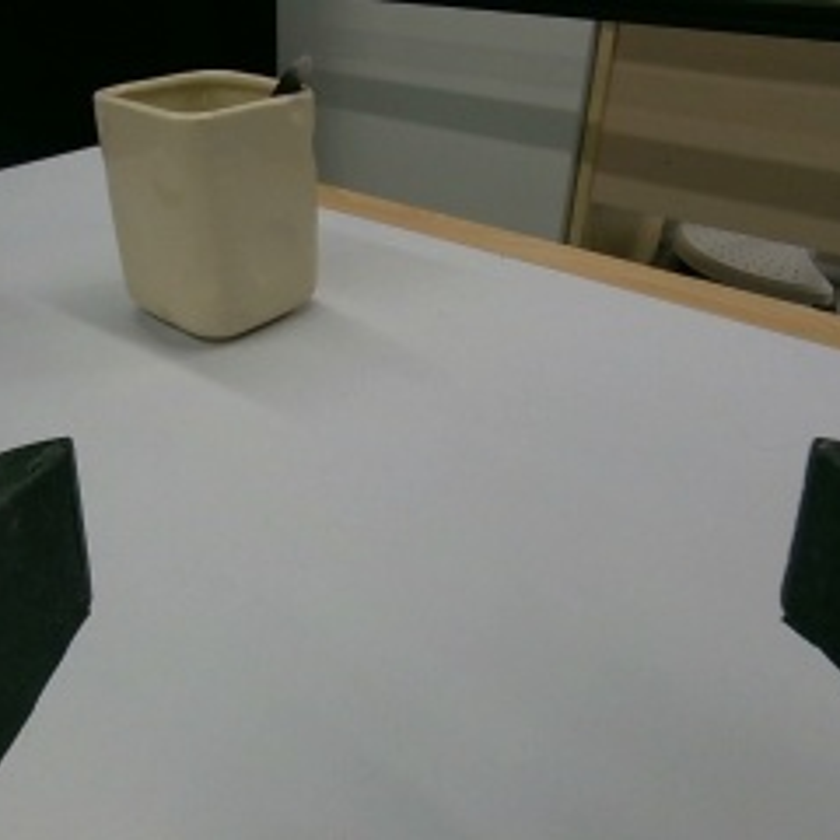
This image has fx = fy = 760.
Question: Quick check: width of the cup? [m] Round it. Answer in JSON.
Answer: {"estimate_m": 0.10}

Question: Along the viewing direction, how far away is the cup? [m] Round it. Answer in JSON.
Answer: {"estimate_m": 0.31}

